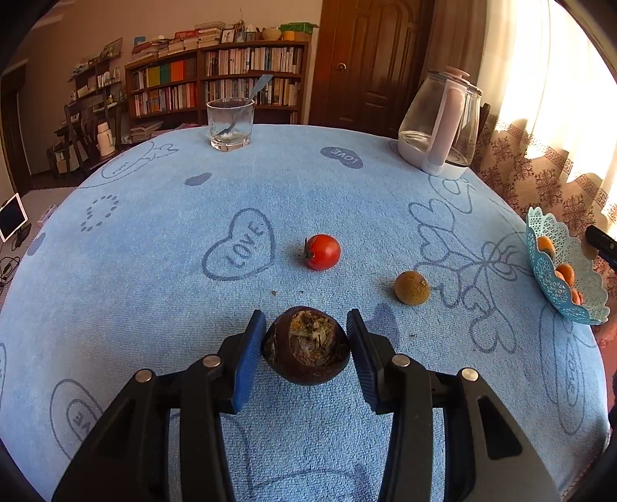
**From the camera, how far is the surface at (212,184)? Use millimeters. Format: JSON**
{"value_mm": 246}

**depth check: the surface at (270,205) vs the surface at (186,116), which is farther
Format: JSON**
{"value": "surface at (186,116)"}

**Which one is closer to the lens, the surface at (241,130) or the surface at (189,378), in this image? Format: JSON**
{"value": "surface at (189,378)"}

